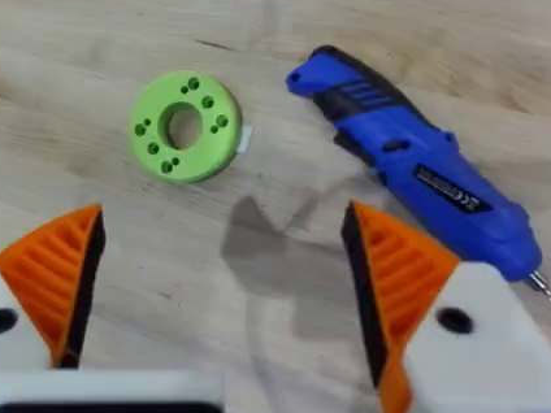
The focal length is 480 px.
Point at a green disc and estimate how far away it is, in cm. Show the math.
Location: (181, 88)
Endpoints: (184, 70), (184, 181)
Span in the image = 181 − 70 = 111 px
True span ≈ 8.8 cm
Depth = focal length × true span / span in the image = 480 × 8.8 / 111 = 38.1 cm
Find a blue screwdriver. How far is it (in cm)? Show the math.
Location: (471, 216)
Endpoints: (310, 57), (549, 286)
Span in the image = √((549 − 310)² + (286 − 57)²) = 331 px
True span ≈ 22.6 cm
Depth = focal length × true span / span in the image = 480 × 22.6 / 331 = 32.8 cm
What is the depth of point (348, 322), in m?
0.361
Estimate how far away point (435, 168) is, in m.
0.305
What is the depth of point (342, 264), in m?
0.361
